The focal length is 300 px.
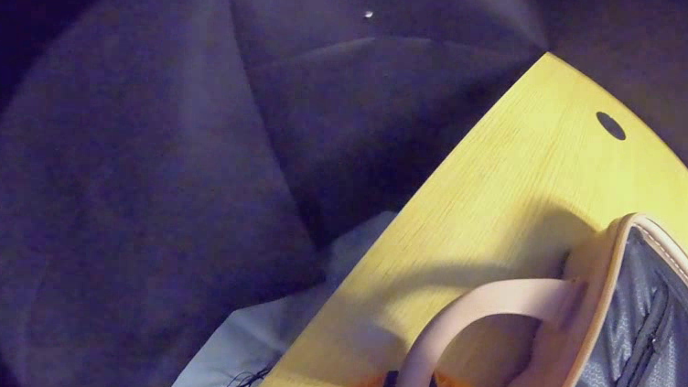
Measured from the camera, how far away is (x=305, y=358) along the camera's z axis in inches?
6.09

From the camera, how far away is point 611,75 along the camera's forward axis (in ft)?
0.923

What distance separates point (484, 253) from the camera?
19.3 cm

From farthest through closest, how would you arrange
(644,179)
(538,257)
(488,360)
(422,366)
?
1. (644,179)
2. (538,257)
3. (488,360)
4. (422,366)

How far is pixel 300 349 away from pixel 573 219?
0.860ft

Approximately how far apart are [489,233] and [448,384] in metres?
0.142

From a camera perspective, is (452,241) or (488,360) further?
(452,241)

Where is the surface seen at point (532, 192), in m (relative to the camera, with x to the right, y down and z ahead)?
(0.168, -0.007, 0.224)

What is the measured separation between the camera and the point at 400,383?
95 millimetres

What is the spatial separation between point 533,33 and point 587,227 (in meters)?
0.370

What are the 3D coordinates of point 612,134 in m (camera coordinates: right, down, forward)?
(0.367, -0.122, 0.282)

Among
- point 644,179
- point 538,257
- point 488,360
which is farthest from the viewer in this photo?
point 644,179

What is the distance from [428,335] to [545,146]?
0.886 ft

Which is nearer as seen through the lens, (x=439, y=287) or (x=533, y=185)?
(x=439, y=287)

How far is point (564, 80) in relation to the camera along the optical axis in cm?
33.5

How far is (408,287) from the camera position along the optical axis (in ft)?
0.591

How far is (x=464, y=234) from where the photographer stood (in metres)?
0.202

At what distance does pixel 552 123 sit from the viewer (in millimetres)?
282

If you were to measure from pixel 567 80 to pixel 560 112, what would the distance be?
0.394ft

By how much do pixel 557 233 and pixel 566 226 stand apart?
0.017 meters

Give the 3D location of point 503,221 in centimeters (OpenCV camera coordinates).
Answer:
(12.7, 2.3, 20.8)

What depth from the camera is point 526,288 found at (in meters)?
0.122

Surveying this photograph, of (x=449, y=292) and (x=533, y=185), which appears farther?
(x=533, y=185)
